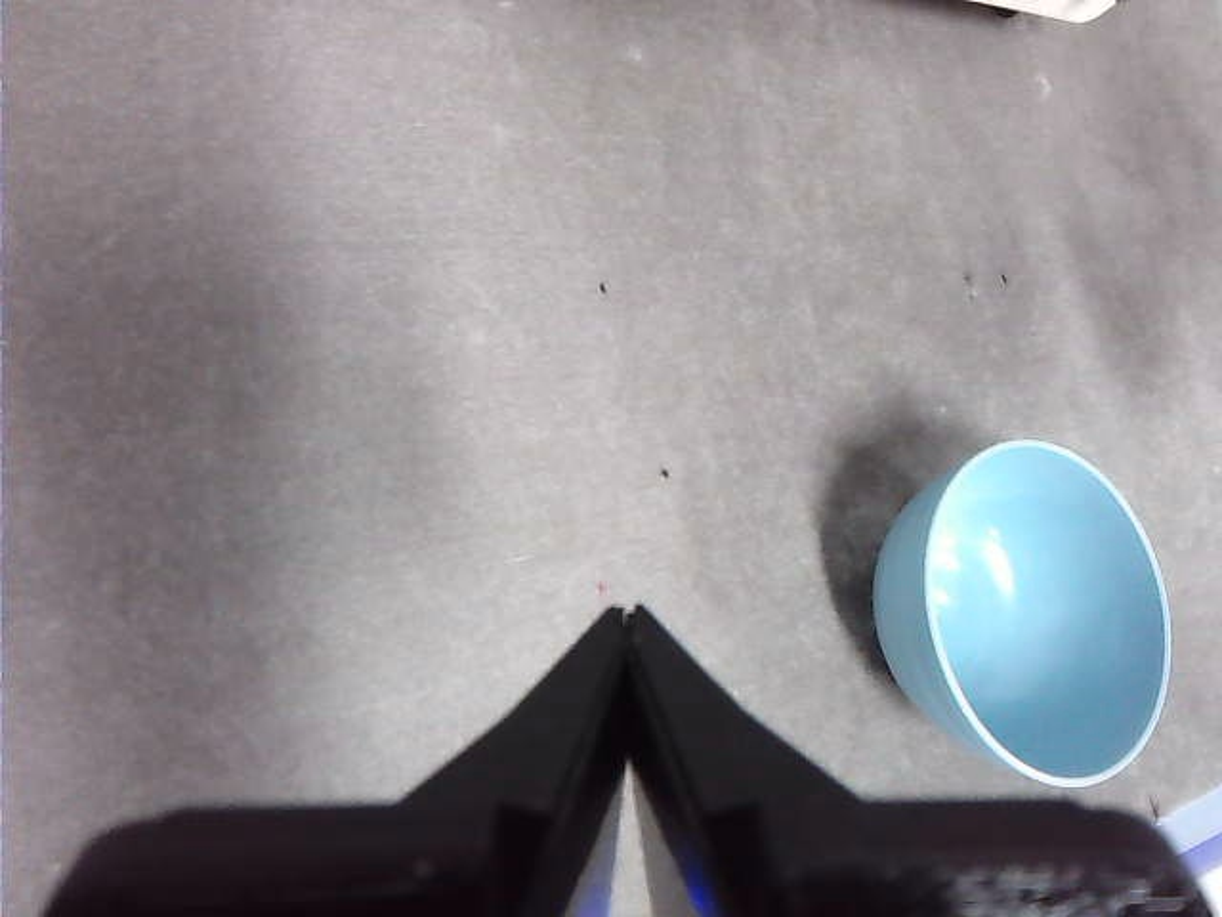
1. need width of the bowl
About 5 in
2. Please report the distance between the lens and the bowl.
About 14 in
